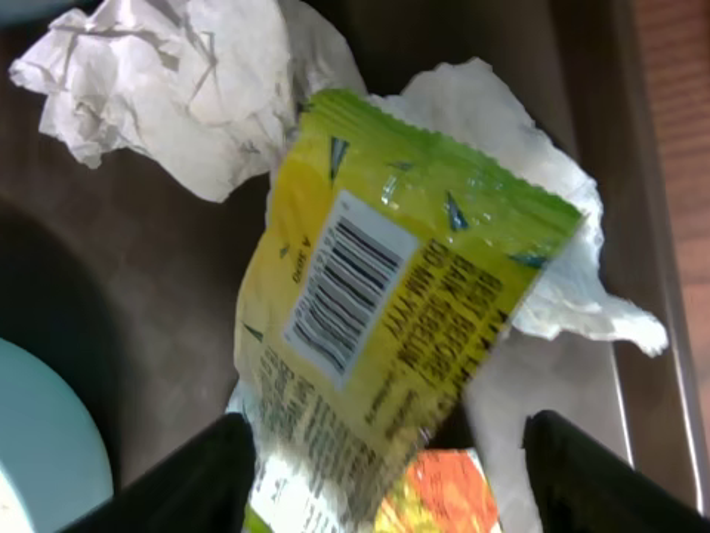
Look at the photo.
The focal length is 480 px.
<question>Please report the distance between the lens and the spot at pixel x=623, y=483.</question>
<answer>About 2.4 in from the camera.</answer>
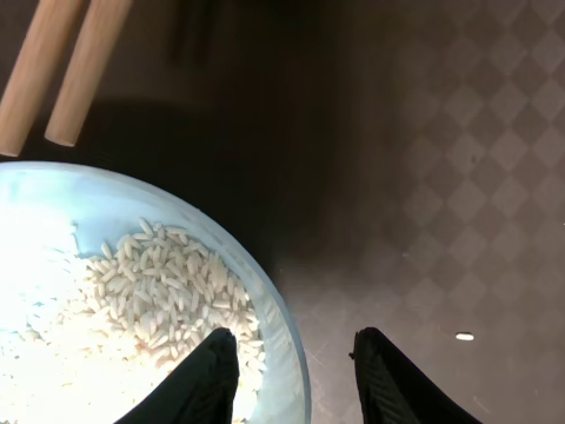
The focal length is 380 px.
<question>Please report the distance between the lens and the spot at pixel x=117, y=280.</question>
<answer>About 4.6 in from the camera.</answer>
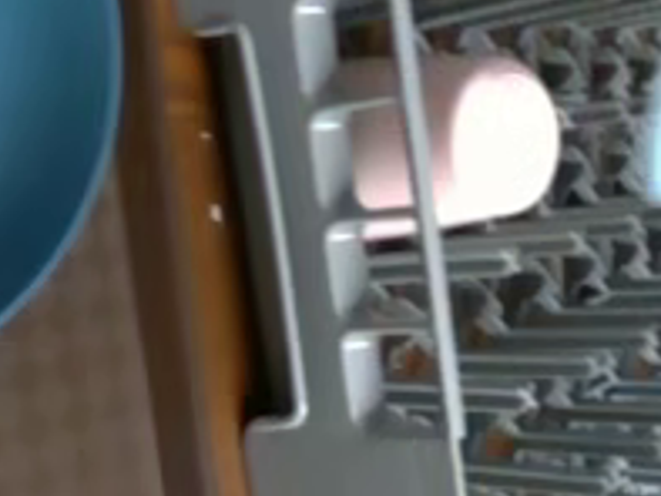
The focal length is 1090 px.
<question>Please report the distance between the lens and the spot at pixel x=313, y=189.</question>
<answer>About 15.3 in from the camera.</answer>
